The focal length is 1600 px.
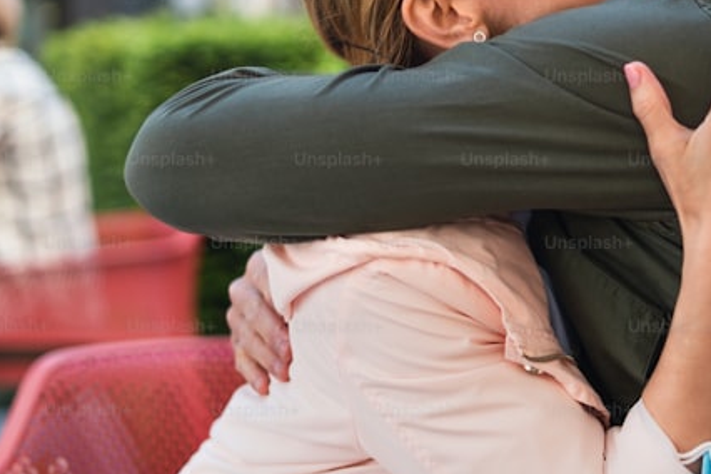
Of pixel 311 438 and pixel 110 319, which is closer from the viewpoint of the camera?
pixel 311 438

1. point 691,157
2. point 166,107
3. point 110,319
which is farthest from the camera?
point 110,319

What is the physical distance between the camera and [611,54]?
158 centimetres

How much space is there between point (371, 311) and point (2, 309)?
3441mm

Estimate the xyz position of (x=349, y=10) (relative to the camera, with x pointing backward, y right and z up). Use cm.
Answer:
(-191, -1, 27)

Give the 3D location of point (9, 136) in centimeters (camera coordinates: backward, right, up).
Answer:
(-526, -110, 32)

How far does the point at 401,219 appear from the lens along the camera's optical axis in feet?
5.27

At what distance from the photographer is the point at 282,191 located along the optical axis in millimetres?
1648

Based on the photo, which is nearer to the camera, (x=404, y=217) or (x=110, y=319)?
(x=404, y=217)

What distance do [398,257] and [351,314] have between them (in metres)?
0.07

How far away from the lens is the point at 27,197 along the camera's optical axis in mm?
5293

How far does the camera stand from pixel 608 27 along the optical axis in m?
1.59

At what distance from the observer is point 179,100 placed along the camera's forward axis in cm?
186

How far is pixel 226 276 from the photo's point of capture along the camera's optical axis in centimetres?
665

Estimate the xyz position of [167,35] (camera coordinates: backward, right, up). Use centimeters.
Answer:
(-757, -86, 93)

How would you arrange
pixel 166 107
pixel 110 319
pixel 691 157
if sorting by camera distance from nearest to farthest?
1. pixel 691 157
2. pixel 166 107
3. pixel 110 319

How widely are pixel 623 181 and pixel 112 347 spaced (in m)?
1.17

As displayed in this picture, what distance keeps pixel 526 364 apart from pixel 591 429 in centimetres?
9

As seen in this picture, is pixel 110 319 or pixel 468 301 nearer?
pixel 468 301

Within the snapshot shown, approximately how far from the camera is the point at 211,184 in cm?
171

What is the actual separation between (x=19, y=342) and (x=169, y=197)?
3.22 metres

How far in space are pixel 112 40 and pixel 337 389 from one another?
6182 millimetres

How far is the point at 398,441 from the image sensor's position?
160 cm
